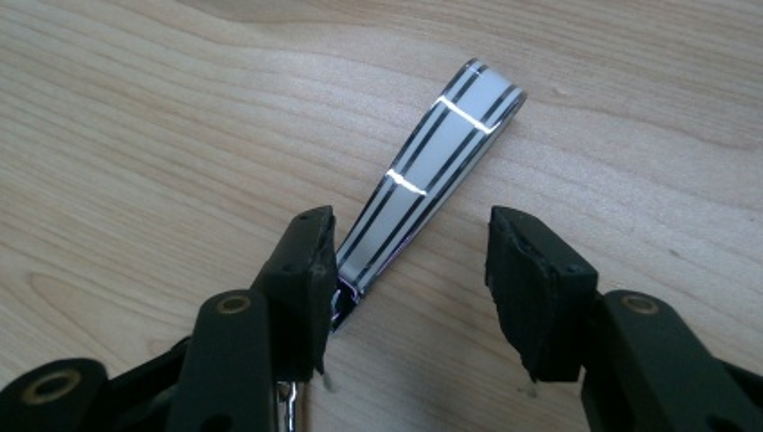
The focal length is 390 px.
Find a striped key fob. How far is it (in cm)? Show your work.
Location: (475, 107)
Endpoints: (385, 175), (432, 212)
Size in the image = √((432 - 385)² + (212 - 175)²) = 60 px
Real size ≈ 1.6 cm
Distance = focal length × real size / size in the image = 390 × 1.6 / 60 = 10.4 cm
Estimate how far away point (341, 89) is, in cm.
12.9
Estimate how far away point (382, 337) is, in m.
0.122
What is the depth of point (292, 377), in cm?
7.5
